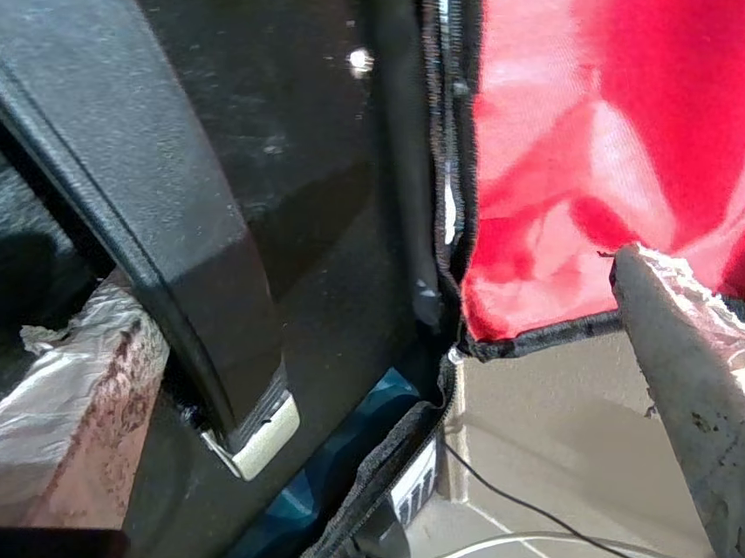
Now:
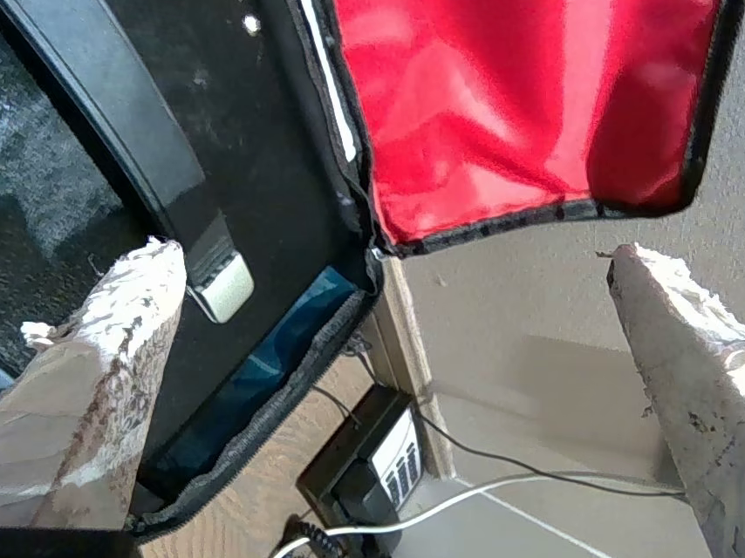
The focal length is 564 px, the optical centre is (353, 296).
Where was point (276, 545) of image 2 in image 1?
out of view
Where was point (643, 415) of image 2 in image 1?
hidden
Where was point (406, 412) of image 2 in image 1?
[432, 442]
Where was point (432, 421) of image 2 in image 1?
[455, 450]
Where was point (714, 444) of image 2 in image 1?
on the gripper
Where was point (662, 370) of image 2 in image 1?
on the gripper
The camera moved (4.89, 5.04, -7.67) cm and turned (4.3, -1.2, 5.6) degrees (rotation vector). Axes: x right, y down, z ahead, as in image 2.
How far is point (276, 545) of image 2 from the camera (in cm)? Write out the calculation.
In image 1: out of view, so can't triangulate
Depth ≈ 63.9 cm
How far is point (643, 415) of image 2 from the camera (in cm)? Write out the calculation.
In image 1: hidden, so can't triangulate
Depth ≈ 45.4 cm
